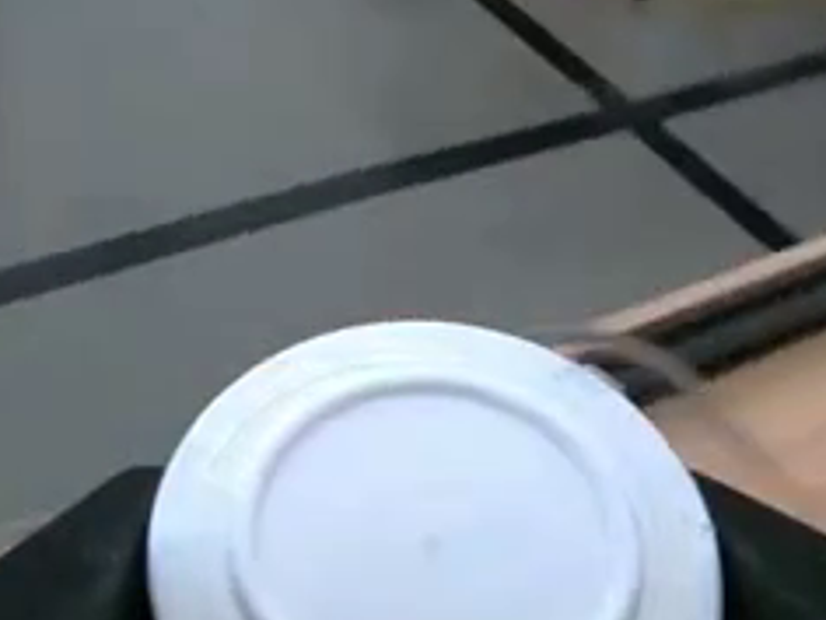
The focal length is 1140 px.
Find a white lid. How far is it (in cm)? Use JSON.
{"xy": [432, 548], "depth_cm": 8.8}
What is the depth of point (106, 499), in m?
0.098
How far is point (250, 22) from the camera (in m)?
2.156
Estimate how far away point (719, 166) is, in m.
1.949
